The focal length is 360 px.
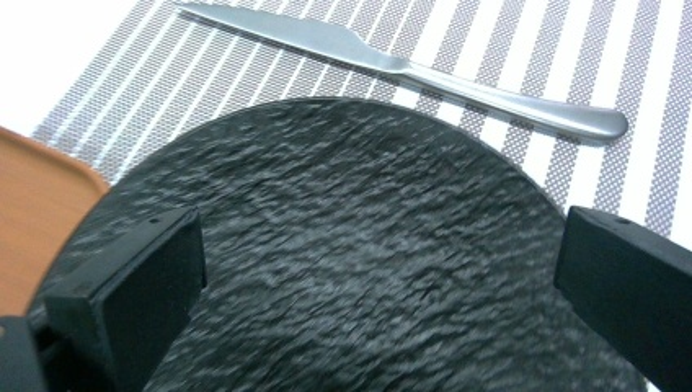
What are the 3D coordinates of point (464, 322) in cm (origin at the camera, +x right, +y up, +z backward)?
(4.4, -4.7, -13.0)

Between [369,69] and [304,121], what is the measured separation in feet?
0.175

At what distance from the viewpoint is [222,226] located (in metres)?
0.139

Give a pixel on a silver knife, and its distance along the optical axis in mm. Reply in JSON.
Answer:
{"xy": [408, 66], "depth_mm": 175}

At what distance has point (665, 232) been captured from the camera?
0.153 metres

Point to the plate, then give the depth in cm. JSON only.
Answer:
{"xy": [343, 245], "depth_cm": 13.9}

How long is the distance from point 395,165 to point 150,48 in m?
0.144

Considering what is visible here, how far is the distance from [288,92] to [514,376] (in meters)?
0.153

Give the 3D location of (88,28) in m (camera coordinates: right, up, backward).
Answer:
(-0.137, 0.089, -0.188)

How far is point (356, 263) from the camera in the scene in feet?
0.452

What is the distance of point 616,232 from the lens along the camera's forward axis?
2.94 inches

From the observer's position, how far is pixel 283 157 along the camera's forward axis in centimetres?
14.5

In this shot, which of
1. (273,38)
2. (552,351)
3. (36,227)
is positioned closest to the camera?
(552,351)

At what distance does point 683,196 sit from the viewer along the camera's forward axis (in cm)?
15.8

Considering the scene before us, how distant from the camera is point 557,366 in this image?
12.3 cm

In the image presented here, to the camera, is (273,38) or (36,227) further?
(273,38)

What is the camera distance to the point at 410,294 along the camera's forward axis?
0.440ft

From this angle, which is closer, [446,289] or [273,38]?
[446,289]

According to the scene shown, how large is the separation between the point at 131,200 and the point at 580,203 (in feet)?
0.616
